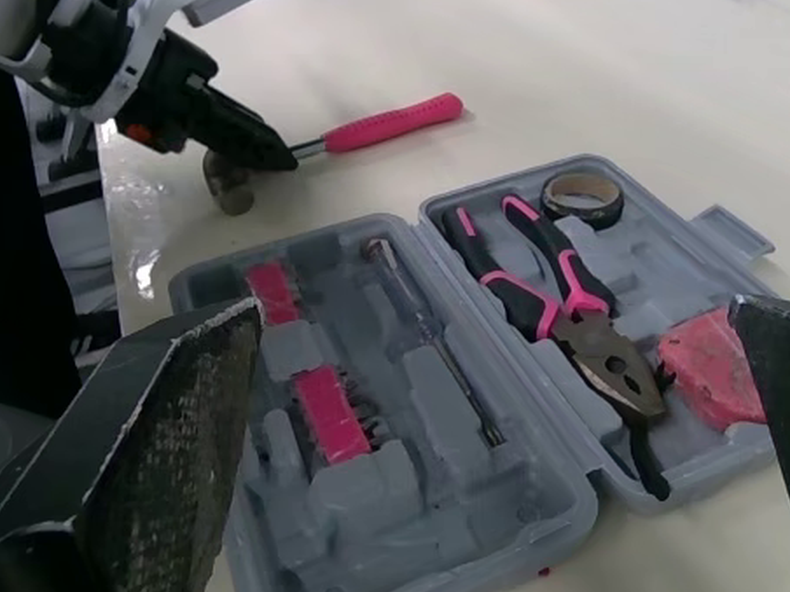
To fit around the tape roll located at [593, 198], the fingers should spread 4.3 centimeters.
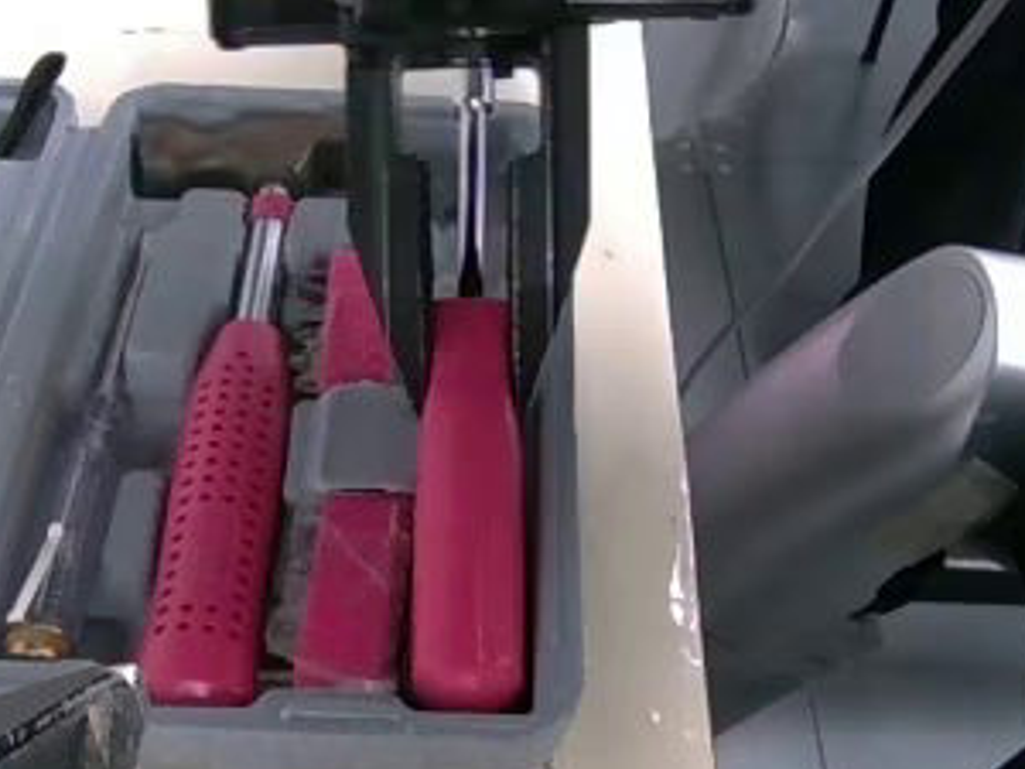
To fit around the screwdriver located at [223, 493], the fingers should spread 2.1 centimeters.
